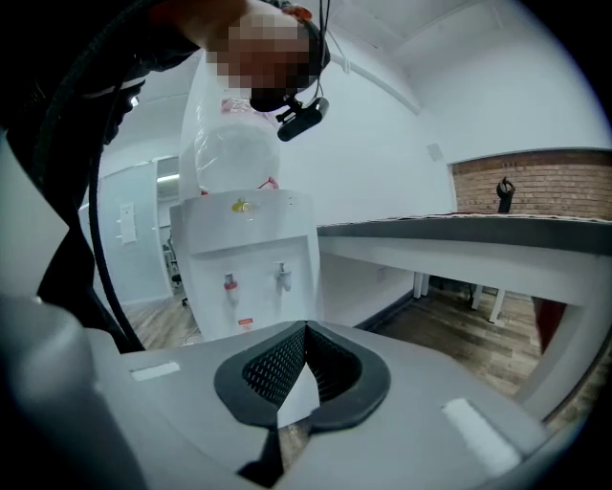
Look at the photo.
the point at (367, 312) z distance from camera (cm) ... 91
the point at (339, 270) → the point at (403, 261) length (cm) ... 58
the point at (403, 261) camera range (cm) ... 18
